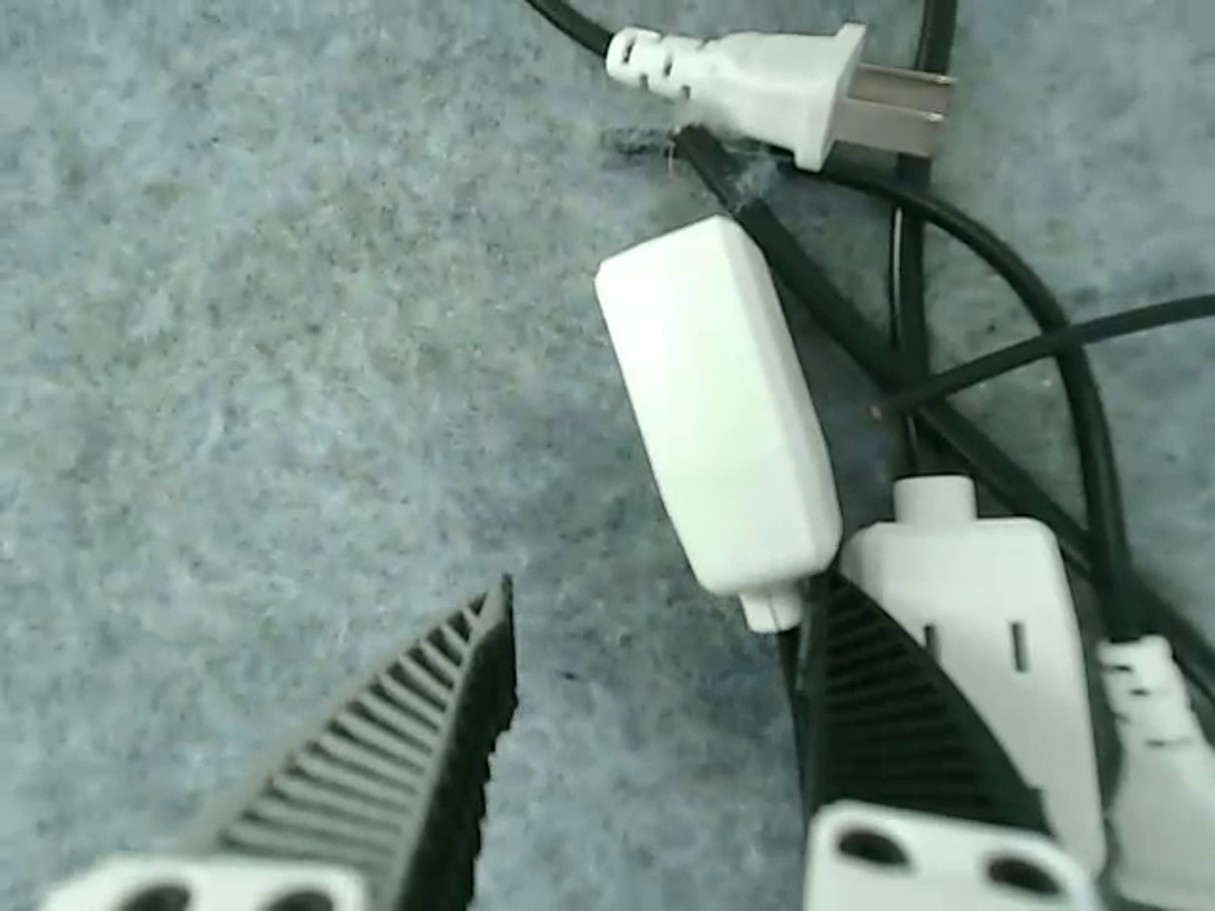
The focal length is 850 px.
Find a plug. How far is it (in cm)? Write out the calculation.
Location: (779, 86)
Edges: (669, 100), (950, 95)
Size in the image = √((950 − 669)² + (100 − 95)²) = 281 px
Real size ≈ 4.3 cm
Depth = focal length × real size / size in the image = 850 × 4.3 / 281 = 13.0 cm
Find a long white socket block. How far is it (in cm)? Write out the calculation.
Location: (720, 427)
Edges: (665, 234), (795, 625)
Size in the image = √((795 − 665)² + (625 − 234)²) = 412 px
Real size ≈ 5.8 cm
Depth = focal length × real size / size in the image = 850 × 5.8 / 412 = 12.0 cm
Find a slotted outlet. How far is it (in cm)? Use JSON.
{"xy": [997, 629], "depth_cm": 12.0}
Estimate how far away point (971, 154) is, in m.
0.141
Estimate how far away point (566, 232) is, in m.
0.145
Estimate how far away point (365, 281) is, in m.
0.147
